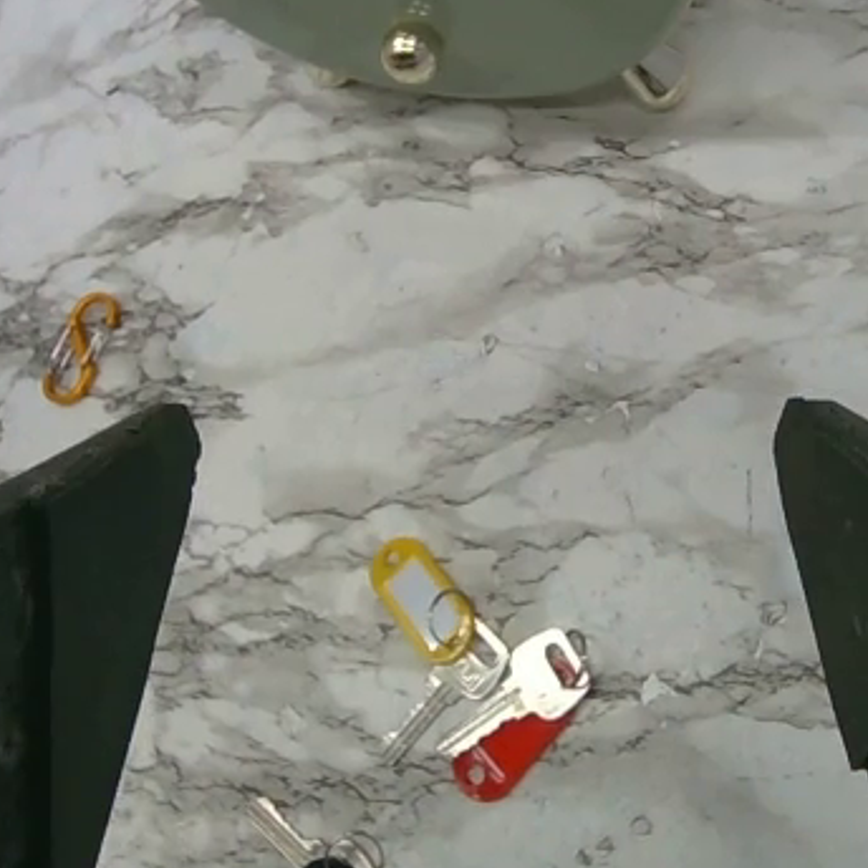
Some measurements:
Width-wise, the yellow key at pixel (432, 609) comes in at 2.4 centimeters.
Looking through the camera, the red key at pixel (493, 765) is about 30.2 centimeters away.
